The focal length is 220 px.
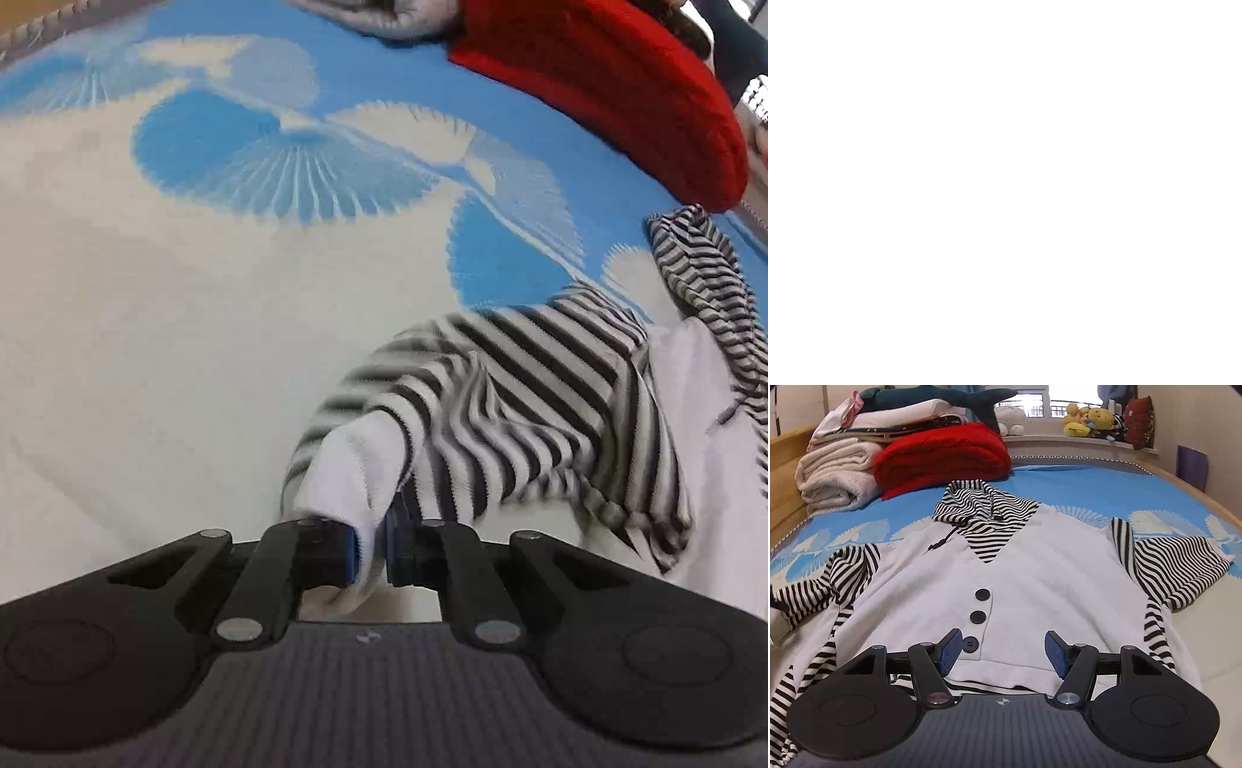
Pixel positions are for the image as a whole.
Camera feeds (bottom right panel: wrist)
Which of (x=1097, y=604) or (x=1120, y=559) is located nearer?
(x=1097, y=604)

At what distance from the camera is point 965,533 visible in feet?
1.548

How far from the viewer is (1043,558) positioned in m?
0.379

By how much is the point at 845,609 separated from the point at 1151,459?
175.7 cm

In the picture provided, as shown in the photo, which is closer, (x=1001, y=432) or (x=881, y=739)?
(x=881, y=739)

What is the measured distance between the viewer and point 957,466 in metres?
0.778

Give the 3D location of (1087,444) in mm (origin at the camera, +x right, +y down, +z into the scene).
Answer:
(521, -870, 1106)

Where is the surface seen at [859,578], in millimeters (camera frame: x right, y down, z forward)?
(-280, -10, 362)

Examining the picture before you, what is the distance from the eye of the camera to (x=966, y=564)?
0.387m

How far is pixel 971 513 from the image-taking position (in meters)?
0.536

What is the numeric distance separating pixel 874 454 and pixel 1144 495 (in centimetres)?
115.2

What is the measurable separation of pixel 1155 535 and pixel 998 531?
376 mm

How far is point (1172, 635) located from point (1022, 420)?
1.447 meters

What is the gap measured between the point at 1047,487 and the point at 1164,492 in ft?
1.674

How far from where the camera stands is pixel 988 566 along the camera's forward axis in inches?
14.83

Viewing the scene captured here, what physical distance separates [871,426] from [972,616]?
1.083 m

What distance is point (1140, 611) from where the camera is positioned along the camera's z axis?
0.262 meters

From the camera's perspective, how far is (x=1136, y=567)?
0.329 meters

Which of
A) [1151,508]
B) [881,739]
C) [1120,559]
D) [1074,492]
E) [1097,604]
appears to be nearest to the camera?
[881,739]

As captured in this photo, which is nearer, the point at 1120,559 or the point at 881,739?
the point at 881,739

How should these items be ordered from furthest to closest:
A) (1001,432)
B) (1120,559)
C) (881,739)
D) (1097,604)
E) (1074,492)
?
(1001,432) > (1074,492) > (1120,559) > (1097,604) > (881,739)

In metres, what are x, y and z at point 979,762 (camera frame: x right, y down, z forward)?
(-0.005, 0.038, 0.035)

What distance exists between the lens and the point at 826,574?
365 millimetres
